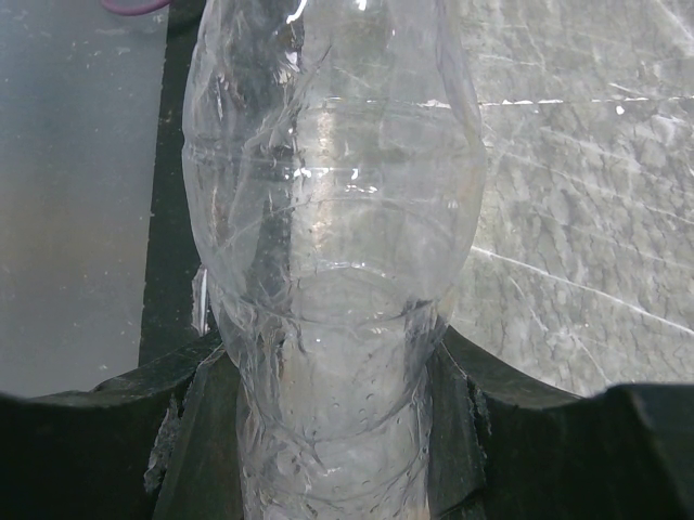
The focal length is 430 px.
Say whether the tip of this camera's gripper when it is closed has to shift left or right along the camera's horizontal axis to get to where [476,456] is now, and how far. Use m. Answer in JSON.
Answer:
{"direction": "right", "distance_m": 0.025}

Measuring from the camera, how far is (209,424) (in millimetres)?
93

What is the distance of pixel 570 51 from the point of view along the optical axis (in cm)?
33.4

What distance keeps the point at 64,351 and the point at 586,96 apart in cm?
46.2

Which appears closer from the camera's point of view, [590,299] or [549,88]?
[590,299]

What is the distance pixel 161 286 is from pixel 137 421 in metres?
0.305

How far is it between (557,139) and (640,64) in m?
0.087

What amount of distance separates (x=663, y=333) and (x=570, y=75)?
205 millimetres

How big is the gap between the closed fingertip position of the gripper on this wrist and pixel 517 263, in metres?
0.208

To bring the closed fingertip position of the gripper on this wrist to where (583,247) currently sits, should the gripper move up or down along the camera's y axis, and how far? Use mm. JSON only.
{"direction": "up", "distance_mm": 26}

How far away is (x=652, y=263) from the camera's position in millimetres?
303

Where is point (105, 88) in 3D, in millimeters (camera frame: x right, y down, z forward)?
(-223, -152, 377)

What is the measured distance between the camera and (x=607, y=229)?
311mm

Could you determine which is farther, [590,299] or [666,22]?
[666,22]

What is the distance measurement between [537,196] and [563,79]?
9.8 cm

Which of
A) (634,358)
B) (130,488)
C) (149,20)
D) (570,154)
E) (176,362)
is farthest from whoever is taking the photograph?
(149,20)

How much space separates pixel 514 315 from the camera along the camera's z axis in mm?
309

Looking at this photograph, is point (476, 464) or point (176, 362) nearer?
point (476, 464)

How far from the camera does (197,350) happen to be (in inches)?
3.89

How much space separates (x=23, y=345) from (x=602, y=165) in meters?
0.483

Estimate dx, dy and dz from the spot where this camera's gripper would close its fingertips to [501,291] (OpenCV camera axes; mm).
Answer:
(113, 6, 164)

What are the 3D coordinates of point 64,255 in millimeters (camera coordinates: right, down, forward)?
(-246, -3, 357)

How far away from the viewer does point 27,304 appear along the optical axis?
0.354 m

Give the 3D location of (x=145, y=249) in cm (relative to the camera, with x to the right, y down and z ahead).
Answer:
(-17.2, -0.7, 34.8)

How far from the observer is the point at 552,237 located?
314mm

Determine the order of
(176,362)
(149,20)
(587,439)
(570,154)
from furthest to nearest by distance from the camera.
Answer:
(149,20), (570,154), (176,362), (587,439)

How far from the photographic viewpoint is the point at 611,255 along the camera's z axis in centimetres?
30.8
